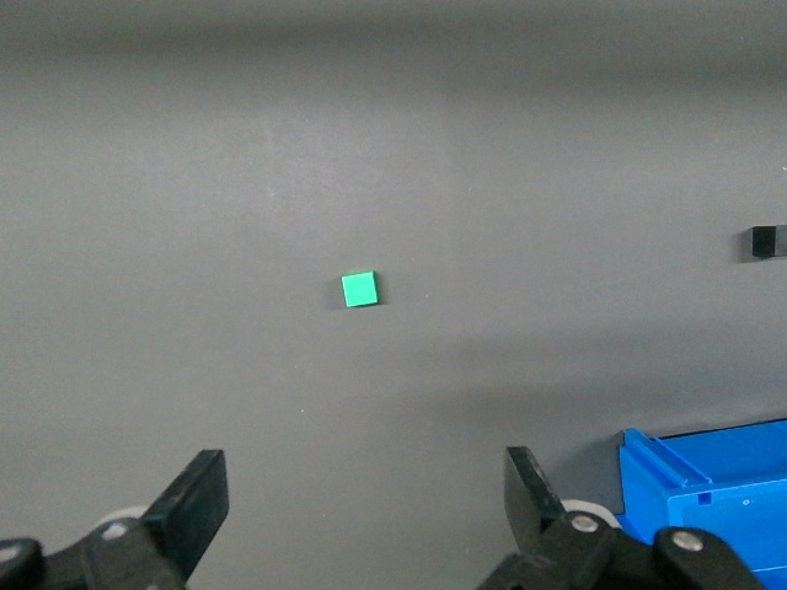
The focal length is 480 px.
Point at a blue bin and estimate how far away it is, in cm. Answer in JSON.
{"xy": [713, 479], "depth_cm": 47.9}
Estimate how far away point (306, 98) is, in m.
0.544
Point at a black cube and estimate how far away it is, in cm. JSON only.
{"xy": [764, 242], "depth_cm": 55.3}
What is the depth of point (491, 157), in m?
0.554
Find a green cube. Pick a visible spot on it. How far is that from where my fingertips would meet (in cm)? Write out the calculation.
Where the fingertips would meet: pixel (367, 480), depth ≈ 16.4 cm
Green cube: pixel (359, 289), depth ≈ 54.4 cm
Forward = object depth − fingertip depth = 54.4 − 16.4 = 38.0 cm
Right of the fingertips ≈ -3.2 cm
Down from the fingertips ≈ -7.5 cm
Distance = √(forward² + right² + down²) = √(38.0² + (-3.2)² + (-7.5)²) = 38.9 cm
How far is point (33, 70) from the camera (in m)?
0.538
